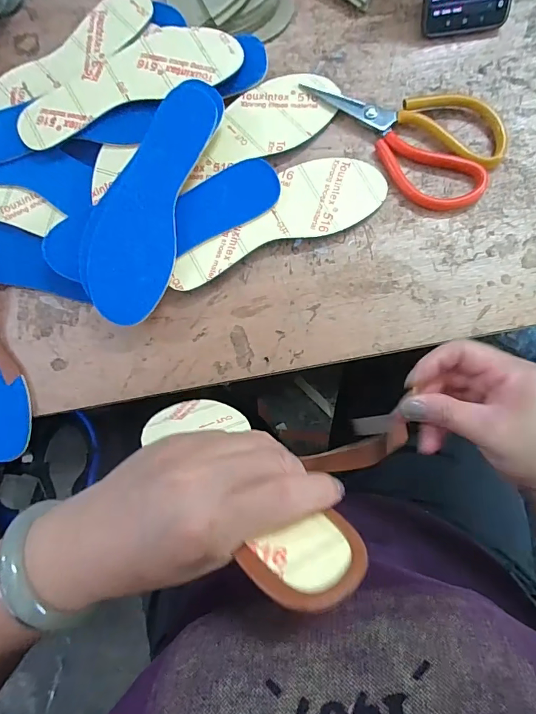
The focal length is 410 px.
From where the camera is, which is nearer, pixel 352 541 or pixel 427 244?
pixel 352 541

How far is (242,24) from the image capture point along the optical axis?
42.1 centimetres

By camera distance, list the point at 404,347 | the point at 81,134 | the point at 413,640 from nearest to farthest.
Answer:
the point at 413,640
the point at 404,347
the point at 81,134

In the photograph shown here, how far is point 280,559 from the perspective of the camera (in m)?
0.182

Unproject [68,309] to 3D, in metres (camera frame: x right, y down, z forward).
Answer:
(-0.191, -0.045, 0.407)

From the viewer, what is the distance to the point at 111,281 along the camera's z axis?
0.365 metres

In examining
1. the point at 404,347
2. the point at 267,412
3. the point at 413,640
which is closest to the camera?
the point at 413,640

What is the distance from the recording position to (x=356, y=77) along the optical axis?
412 mm

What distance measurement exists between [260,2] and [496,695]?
55.9 centimetres

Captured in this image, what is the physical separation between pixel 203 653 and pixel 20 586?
100mm

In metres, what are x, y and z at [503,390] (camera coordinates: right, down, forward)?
(0.149, 0.022, 0.256)

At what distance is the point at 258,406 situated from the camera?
3.501 ft

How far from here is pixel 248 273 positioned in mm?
390

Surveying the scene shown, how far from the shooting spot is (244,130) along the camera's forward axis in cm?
40.1

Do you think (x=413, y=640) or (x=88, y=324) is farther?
(x=88, y=324)

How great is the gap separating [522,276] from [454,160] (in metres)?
0.121

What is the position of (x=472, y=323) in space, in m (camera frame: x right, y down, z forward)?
(0.178, -0.029, 0.355)

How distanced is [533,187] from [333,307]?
0.209m

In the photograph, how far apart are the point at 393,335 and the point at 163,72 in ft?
1.055

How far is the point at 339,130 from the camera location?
1.312 feet

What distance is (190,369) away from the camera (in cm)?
38.2

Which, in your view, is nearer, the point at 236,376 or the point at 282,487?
the point at 282,487

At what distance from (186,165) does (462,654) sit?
399 mm
